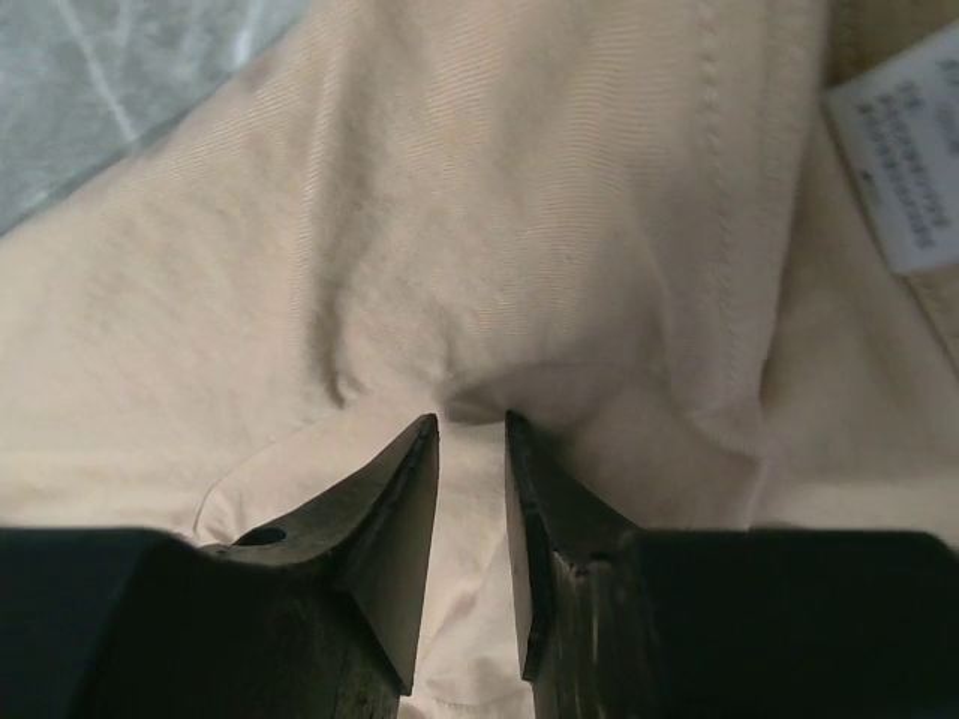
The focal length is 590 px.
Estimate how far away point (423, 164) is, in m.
0.12
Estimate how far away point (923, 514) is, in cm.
11.8
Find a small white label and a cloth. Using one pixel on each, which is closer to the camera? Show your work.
Small white label: at (896, 113), depth ≈ 8.6 cm
Cloth: at (574, 213), depth ≈ 11.1 cm
Depths: 8.6 < 11.1
Closer: small white label
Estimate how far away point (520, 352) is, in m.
0.13
